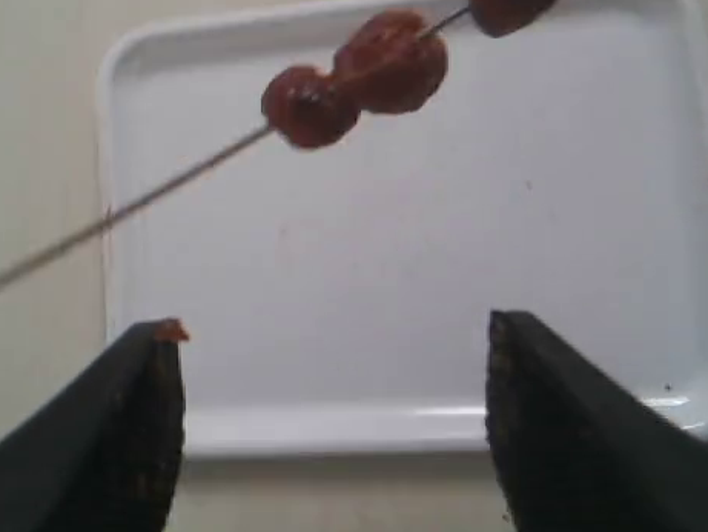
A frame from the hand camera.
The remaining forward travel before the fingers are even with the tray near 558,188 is 19.0 cm.
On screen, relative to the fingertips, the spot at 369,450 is lower.
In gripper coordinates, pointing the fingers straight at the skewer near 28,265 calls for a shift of 13.3 cm to the left and 8.8 cm down.
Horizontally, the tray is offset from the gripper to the right.
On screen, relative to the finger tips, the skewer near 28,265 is higher.
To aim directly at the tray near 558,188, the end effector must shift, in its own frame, down.
